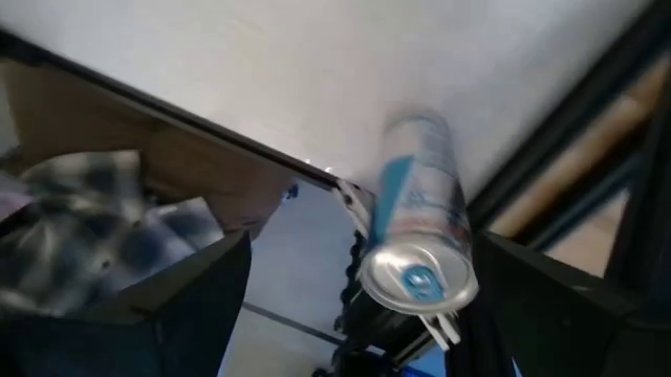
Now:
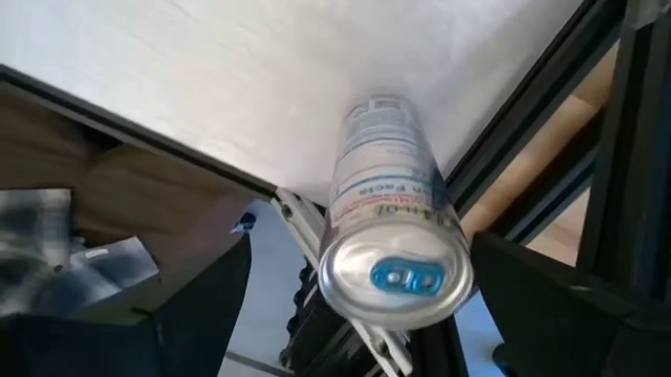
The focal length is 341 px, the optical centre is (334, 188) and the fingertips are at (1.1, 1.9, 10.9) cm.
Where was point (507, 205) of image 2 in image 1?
[554, 198]
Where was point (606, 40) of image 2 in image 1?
[661, 46]
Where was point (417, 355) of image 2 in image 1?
[465, 328]
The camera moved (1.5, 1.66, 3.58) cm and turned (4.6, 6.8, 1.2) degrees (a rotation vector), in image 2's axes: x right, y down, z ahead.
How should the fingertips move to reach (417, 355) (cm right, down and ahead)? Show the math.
Match in image 1: (465, 328)
Lens distortion: small
Corrected for the turn = (465, 328) rotated by (-4.6, -6.8, -1.2) degrees = (427, 353)
Parallax in x = 427 - 417 = 10 px
Pixels from centre = 427 - 334 = 93 px
Depth = (focal length * move right - pixels from centre * move ahead) / parallax = (341 * 1.5 - 93 * 3.58) / 10 = (511.5 - 332.94) / 10 = 178.56 / 10 = 17.9 cm
Right of the camera = (x - centre x) * depth / focal length = (417 - 334) * 17.9 / 341 = 4.4 cm
Down from the camera = (y - centre y) * depth / focal length = (355 - 188) * 17.9 / 341 = 8.8 cm
Offset = (right, down, depth) - fingertips = (4.4, 8.8, 17.9) - (1.1, 1.9, 10.9) = (3.3, 6.9, 7.0) cm
Between the fingers? no
